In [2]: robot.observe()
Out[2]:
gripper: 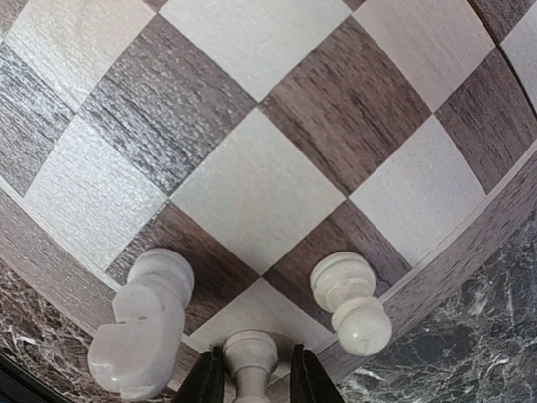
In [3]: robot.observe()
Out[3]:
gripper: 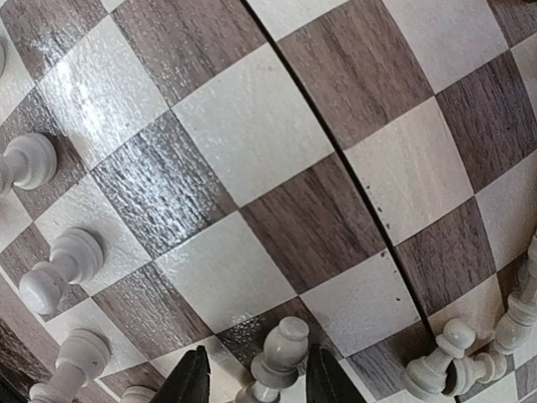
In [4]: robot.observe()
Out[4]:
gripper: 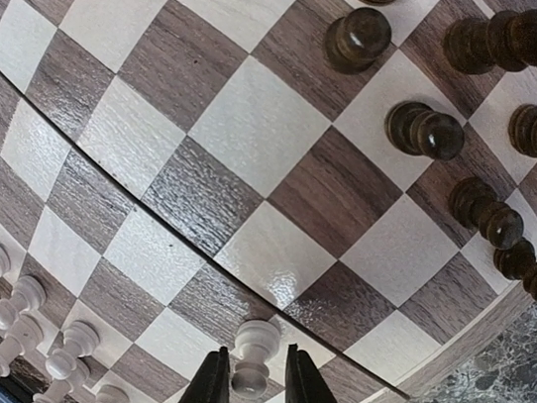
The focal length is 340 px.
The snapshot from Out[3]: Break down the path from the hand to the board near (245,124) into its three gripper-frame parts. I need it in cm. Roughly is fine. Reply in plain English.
The end effector reaches the board near (245,124) with its fingertips after moving 0 centimetres to the left, 7 centimetres up and 2 centimetres forward.
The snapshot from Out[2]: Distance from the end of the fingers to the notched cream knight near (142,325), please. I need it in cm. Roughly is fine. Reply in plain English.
Distance from the fingertips to the notched cream knight near (142,325): 5 centimetres.
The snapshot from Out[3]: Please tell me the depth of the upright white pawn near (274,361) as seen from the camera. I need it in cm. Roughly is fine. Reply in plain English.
The depth of the upright white pawn near (274,361) is 9 centimetres.
